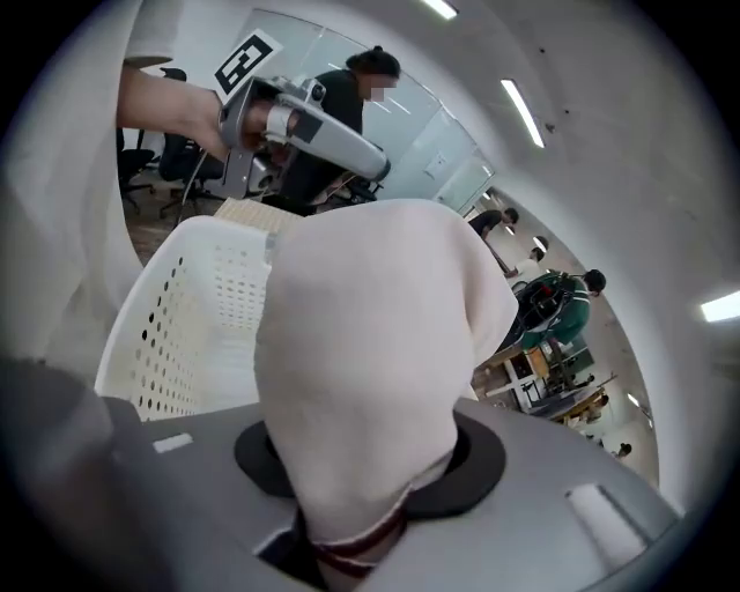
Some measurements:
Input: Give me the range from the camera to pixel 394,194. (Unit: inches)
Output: About 118.7 inches.
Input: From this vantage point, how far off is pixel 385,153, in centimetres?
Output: Approximately 237.3 centimetres.
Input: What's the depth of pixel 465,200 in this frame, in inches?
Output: Estimated at 134.2 inches.
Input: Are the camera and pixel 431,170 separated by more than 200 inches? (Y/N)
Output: N
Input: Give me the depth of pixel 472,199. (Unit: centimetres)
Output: Approximately 337.5 centimetres.
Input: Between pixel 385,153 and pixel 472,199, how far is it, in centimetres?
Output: It comes to 232.2 centimetres.
